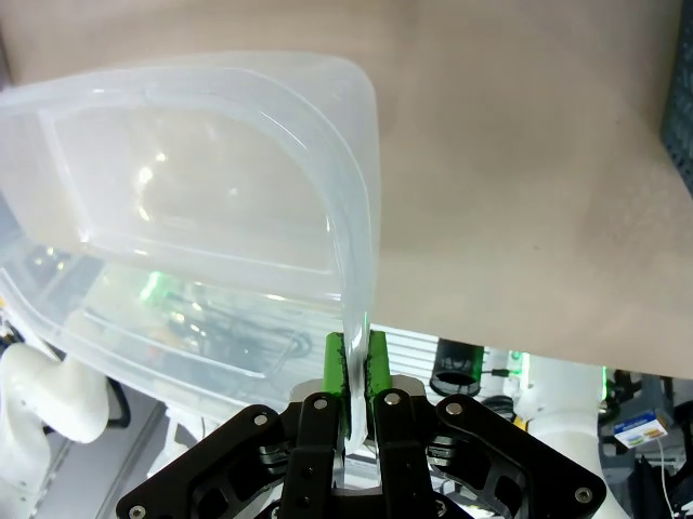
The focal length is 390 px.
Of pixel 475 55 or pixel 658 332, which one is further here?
pixel 658 332

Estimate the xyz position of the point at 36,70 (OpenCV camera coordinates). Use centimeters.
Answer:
(-36.3, -23.0, 31.1)

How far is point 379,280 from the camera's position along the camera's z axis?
38.4cm

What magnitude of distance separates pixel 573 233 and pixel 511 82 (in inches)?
5.28

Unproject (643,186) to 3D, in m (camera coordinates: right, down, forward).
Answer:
(0.225, -0.061, 0.233)

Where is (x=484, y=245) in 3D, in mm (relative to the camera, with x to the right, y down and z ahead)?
(116, -18, 319)

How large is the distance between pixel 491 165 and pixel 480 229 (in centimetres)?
6.0

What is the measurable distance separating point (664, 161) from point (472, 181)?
15.5 centimetres

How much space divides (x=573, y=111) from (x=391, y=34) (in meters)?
0.132

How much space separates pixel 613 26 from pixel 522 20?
0.203ft

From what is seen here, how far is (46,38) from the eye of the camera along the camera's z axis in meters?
0.277

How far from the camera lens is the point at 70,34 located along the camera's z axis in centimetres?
27.1

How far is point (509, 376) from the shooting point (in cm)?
56.8

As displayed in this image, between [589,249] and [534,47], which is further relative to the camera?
[589,249]

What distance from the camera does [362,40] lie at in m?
0.232

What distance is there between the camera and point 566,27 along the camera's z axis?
18.3 cm

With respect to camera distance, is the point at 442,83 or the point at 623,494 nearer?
the point at 442,83

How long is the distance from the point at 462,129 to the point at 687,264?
0.798 feet

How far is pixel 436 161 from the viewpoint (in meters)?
0.281

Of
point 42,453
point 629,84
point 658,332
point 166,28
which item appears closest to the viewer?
point 629,84

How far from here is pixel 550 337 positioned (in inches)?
14.55

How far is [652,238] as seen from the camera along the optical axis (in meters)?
0.257

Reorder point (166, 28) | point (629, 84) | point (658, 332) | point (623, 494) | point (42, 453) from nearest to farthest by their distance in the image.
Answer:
point (629, 84) → point (166, 28) → point (658, 332) → point (42, 453) → point (623, 494)
